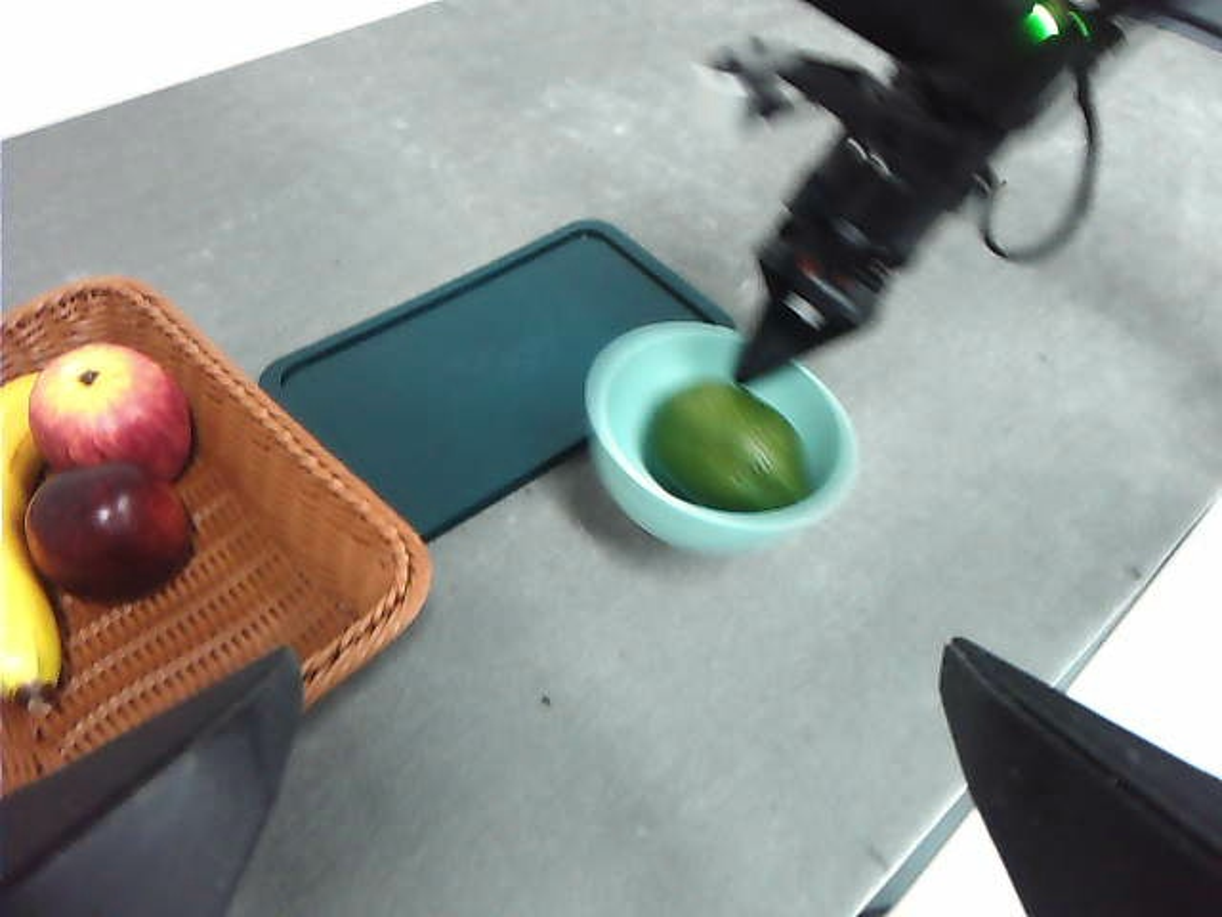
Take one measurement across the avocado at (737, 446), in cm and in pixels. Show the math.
Real span ~ 7.9 cm
Opposite edges: (646, 446), (802, 446)
Span in pixels = 802 - 646 = 156 px
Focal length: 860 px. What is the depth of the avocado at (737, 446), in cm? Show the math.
Distance from the camera = focal length * real span / span in pixels = 860 * 7.9 / 156 = 43.6 cm
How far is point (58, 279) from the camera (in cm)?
57.0
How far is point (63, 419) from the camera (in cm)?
40.6
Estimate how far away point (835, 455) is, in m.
0.421
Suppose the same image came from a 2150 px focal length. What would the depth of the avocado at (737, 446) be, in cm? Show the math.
Distance from the camera = focal length * real span / span in pixels = 2150 * 7.9 / 156 = 108.9 cm
